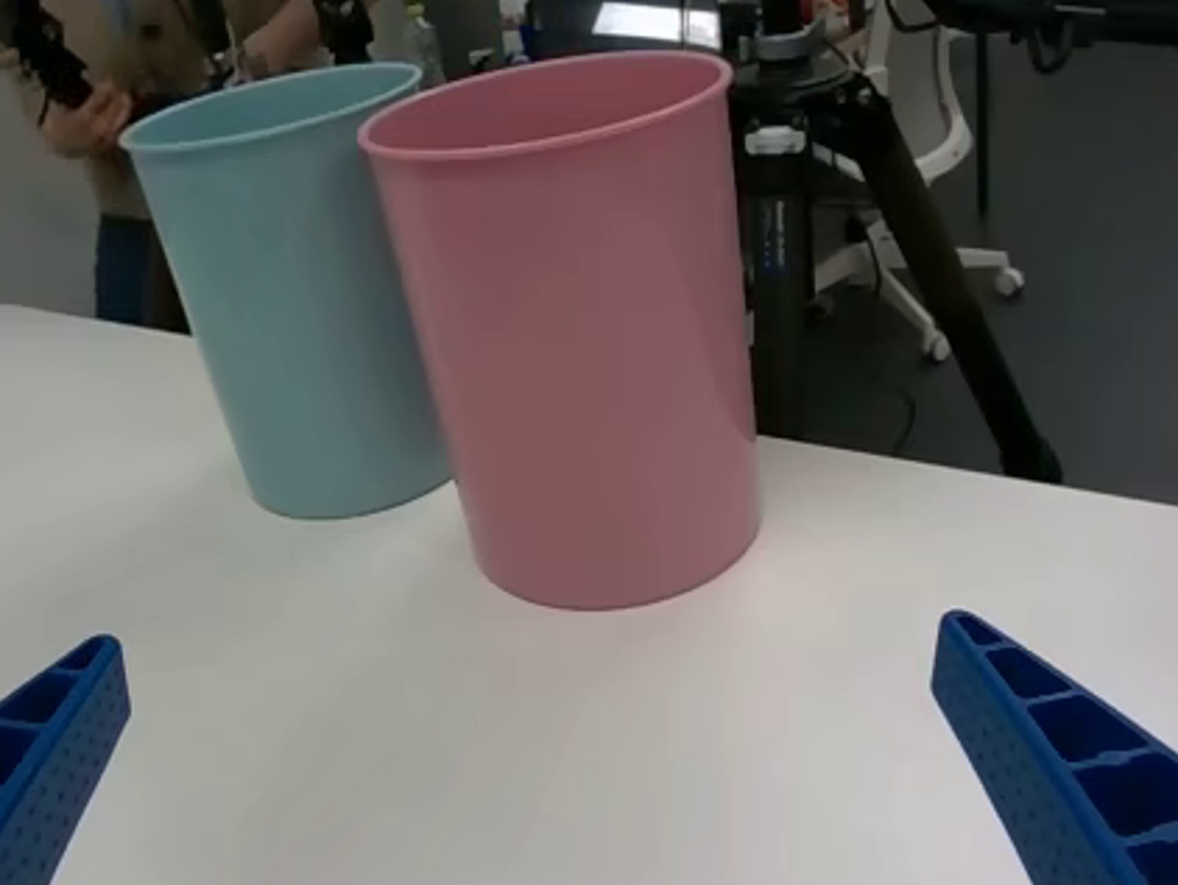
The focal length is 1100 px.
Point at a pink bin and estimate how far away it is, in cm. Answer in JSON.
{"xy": [576, 291], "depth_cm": 43.4}
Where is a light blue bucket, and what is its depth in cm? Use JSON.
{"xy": [272, 230], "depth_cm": 54.0}
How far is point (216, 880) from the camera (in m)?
0.39
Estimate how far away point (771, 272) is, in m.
0.81
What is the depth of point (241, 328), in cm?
56.7
